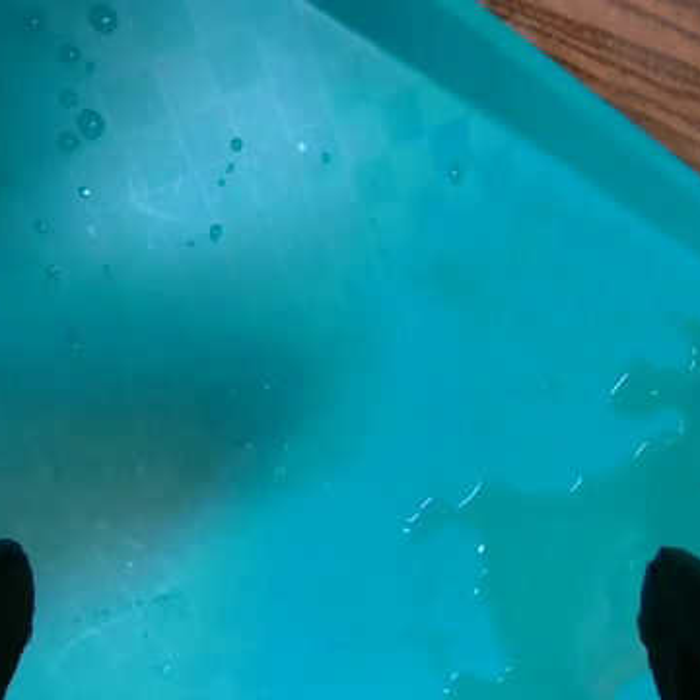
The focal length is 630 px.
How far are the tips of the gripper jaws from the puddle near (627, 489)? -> 7.6 inches
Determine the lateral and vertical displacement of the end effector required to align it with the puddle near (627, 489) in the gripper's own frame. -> right 4.5 inches; down 3.4 inches
